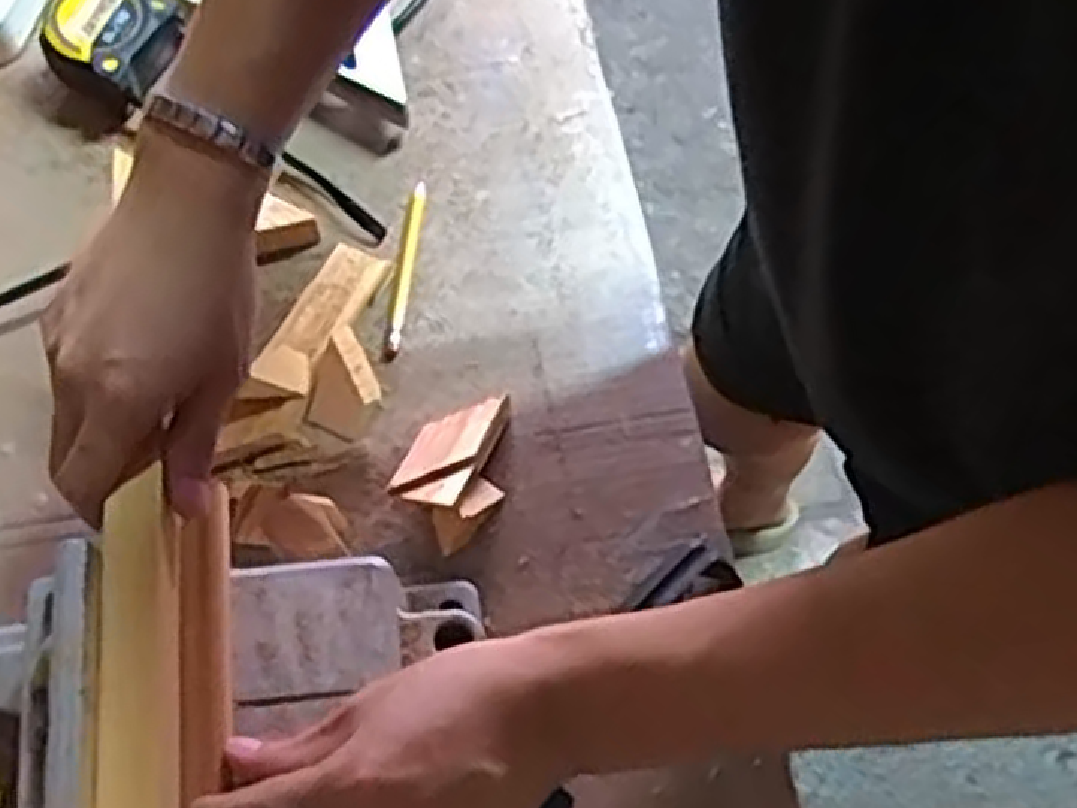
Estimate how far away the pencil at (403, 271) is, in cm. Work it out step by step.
Edges: (419, 182), (388, 362)
Physical size parallel to the image plane ~ 9.9 cm
Size in pixels = sqrt((419 - 388)**2 + (362 - 182)**2) = 183 px
Focal length ~ 1160 px
Distance = focal length * physical size / size in pixels = 1160 * 9.9 / 183 = 62.8 cm
